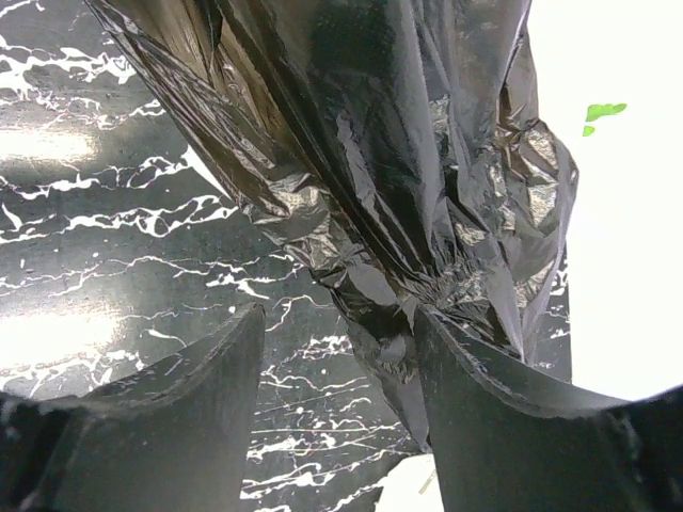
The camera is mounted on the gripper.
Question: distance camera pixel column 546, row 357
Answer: That's 0.625m.

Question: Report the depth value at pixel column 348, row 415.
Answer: Pixel column 348, row 415 sits about 0.486m away.

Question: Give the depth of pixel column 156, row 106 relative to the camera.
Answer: It's roughly 0.391m from the lens.

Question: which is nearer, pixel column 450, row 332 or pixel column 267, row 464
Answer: Pixel column 450, row 332 is in front.

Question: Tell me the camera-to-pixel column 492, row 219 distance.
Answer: It's about 0.179m away.

